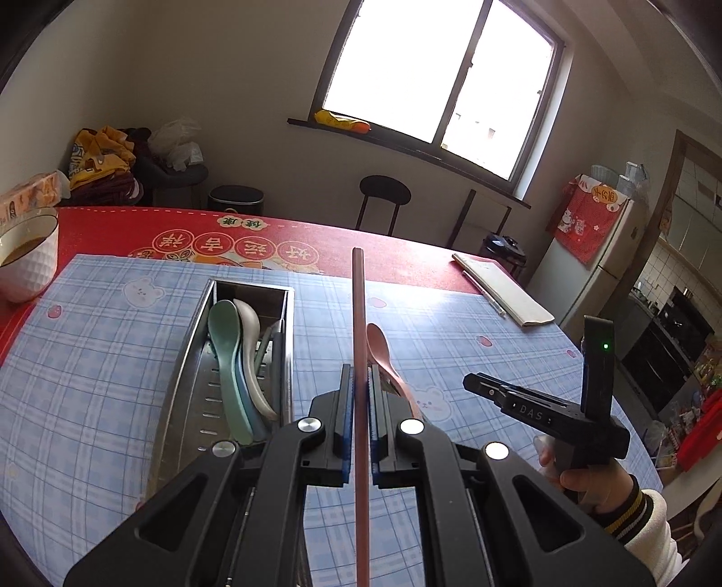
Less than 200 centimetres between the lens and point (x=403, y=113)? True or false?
True.
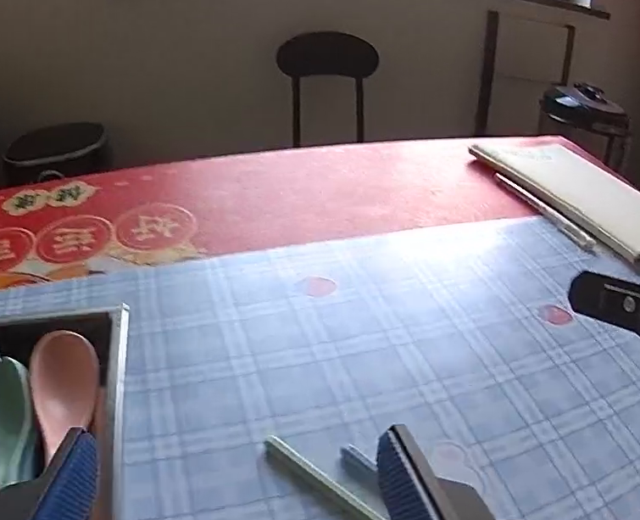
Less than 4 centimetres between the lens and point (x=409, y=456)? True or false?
False.
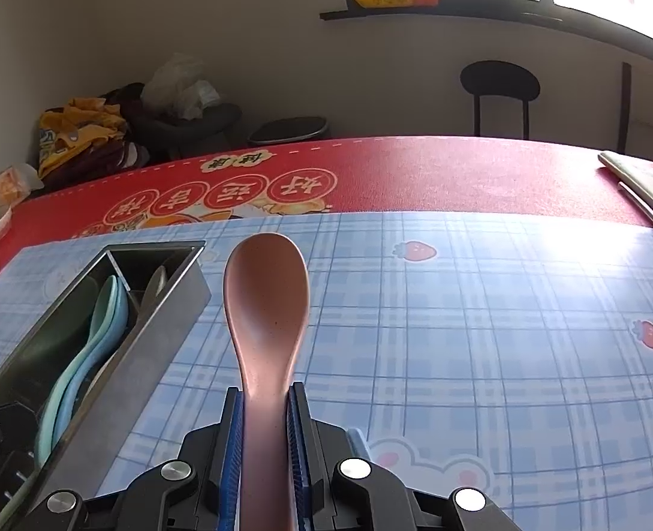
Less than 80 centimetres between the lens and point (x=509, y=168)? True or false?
True.
